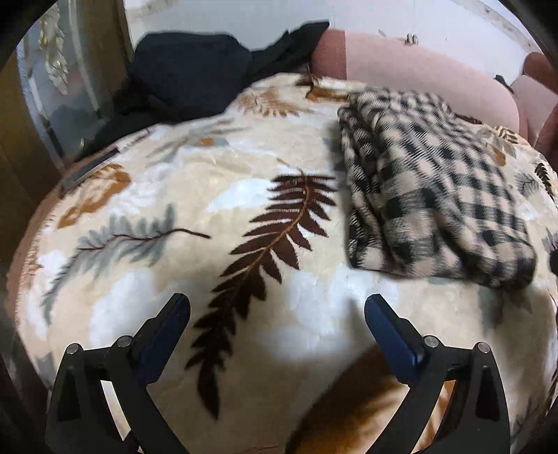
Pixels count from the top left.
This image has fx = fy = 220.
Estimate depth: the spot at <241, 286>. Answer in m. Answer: I'd estimate 0.138 m.
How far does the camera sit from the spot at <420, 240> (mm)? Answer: Depth: 106 mm.
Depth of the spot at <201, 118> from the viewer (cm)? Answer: Its depth is about 35.8 cm.
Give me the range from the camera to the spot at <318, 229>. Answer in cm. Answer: Roughly 17.0 cm from the viewpoint.
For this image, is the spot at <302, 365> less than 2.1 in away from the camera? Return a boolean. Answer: False
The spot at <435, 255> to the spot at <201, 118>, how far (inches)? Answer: Around 16.7 in, point to point.
